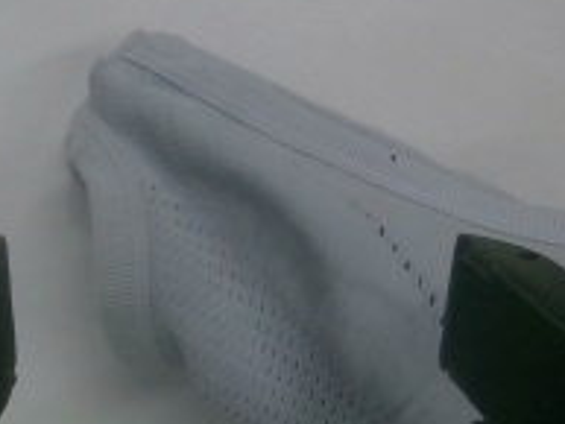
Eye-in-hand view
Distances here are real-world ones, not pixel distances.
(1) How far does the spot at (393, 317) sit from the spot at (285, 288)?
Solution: Around 3 cm
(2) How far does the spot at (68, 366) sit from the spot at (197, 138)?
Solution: Around 8 cm
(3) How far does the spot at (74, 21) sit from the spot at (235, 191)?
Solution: Around 11 cm
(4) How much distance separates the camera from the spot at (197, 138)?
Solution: Around 17 cm
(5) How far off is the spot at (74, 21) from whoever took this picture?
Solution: Around 23 cm
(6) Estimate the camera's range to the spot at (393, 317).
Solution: Around 16 cm
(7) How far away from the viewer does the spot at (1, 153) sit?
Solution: Around 20 cm
